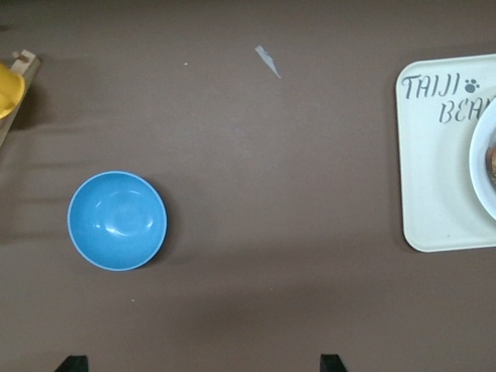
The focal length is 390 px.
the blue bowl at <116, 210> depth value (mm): 562
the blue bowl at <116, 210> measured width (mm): 132
